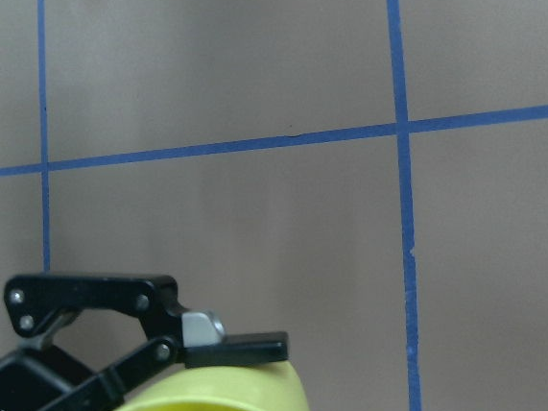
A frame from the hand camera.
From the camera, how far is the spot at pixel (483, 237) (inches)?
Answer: 13.5 inches
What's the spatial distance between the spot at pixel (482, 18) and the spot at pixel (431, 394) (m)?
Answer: 0.301 meters
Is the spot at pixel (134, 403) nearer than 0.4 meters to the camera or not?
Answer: yes
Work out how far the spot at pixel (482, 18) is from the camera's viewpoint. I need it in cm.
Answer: 34.6 centimeters
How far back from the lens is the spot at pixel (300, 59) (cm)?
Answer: 39.7 centimeters
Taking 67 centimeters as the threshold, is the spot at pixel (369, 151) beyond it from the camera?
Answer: no
